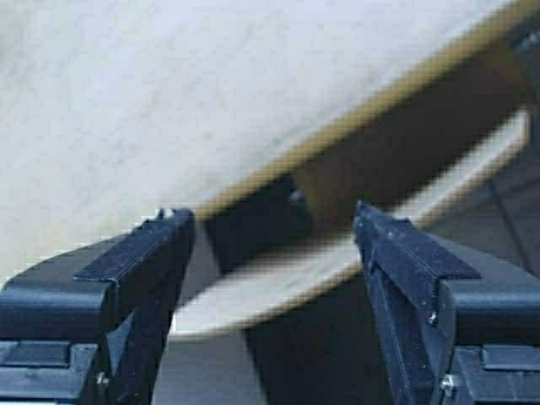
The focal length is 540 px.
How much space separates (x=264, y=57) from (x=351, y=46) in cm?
9.2

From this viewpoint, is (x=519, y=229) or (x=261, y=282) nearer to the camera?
(x=261, y=282)

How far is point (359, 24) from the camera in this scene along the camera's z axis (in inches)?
17.75

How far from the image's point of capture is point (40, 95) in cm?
69.7

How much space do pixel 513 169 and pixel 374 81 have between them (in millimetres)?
671

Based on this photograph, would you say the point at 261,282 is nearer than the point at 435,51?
No

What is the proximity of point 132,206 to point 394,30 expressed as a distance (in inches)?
14.08

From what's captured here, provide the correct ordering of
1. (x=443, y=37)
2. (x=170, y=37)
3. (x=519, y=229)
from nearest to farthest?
(x=443, y=37) → (x=170, y=37) → (x=519, y=229)

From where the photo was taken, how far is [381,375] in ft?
3.91

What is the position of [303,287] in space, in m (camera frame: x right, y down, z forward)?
(0.008, 0.095, 0.523)

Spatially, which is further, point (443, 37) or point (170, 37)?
point (170, 37)

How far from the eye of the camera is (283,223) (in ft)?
4.31

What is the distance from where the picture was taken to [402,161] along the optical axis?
760 mm

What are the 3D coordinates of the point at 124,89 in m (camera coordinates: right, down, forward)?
(-0.192, -0.112, 0.615)

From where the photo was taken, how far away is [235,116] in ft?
1.76

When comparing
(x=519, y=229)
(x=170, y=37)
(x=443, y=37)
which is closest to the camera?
(x=443, y=37)

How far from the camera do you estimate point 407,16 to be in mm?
427

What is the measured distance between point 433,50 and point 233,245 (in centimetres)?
98.6

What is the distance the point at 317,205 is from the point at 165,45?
36.4 centimetres

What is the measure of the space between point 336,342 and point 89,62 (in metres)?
0.86

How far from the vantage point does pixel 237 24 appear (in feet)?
1.71

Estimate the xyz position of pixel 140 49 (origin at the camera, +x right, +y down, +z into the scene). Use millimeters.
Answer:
(-168, -152, 597)

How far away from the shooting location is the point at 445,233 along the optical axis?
1.10 m
